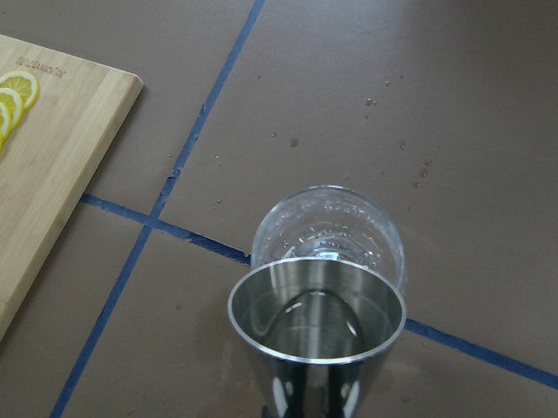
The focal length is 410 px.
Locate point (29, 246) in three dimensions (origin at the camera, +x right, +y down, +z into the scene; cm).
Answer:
(-24.3, 3.4, 39.3)

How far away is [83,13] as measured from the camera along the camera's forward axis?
49.9cm

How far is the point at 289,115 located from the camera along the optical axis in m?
0.416

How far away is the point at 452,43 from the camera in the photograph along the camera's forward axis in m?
0.415

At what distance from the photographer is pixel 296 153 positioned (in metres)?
0.402

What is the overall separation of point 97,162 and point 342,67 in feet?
0.900

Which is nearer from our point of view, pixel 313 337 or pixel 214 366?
pixel 313 337

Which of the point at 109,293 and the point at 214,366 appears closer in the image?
the point at 214,366

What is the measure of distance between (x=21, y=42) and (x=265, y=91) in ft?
0.996

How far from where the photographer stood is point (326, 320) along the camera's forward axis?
0.680ft

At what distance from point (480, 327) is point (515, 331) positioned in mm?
27

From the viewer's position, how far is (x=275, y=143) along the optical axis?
0.409m

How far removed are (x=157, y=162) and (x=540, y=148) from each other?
1.208 feet

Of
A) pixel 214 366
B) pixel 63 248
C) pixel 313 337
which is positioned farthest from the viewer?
pixel 63 248

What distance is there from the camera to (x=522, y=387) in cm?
31.5

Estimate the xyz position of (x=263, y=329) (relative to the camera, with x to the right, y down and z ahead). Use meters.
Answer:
(-0.008, 0.060, 0.205)

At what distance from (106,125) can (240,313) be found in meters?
0.315

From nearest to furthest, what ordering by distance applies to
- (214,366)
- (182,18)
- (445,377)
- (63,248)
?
(445,377), (214,366), (63,248), (182,18)

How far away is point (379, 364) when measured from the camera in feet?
0.592

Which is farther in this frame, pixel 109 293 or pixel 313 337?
pixel 109 293

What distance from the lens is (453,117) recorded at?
39.0 cm

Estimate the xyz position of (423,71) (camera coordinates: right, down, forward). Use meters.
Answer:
(0.145, -0.141, 0.410)

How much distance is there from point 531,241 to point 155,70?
0.415 metres
